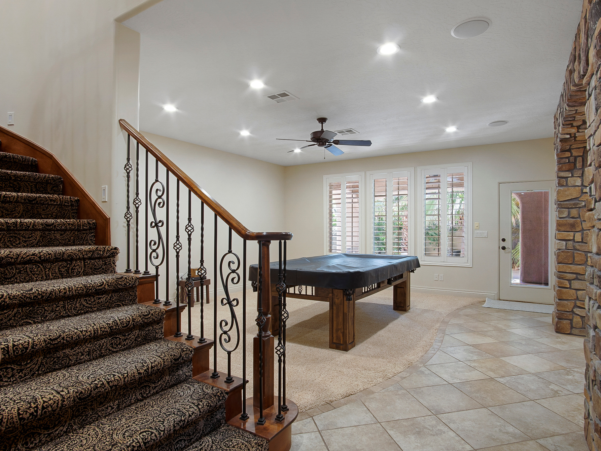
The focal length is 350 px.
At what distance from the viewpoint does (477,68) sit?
122 inches

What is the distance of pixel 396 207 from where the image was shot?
6.75m

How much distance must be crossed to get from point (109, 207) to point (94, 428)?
1.56m

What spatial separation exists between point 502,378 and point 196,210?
188 inches

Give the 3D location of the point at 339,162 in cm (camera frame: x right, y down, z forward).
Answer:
(83, -132, 738)

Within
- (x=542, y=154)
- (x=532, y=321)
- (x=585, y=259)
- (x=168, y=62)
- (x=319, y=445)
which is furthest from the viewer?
(x=542, y=154)

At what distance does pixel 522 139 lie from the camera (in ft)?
18.5

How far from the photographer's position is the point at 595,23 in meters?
1.66

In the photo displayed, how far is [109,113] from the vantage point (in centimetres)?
258

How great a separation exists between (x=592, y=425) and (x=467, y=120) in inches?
150

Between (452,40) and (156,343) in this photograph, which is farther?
(452,40)

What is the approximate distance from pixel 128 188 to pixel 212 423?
67.2 inches

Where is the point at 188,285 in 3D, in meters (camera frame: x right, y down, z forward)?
(-0.66, 0.35, 2.08)

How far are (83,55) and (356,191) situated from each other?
5314 millimetres

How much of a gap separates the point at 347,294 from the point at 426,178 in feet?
12.7

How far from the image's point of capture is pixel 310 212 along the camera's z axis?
25.4 ft

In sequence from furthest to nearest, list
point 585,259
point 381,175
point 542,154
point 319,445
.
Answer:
point 381,175
point 542,154
point 585,259
point 319,445

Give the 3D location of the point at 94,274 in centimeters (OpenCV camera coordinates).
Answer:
(-136, 32, 233)

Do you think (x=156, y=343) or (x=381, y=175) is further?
(x=381, y=175)

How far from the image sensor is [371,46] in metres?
2.72

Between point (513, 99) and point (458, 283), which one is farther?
point (458, 283)

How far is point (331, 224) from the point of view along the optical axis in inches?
296

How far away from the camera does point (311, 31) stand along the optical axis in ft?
8.37
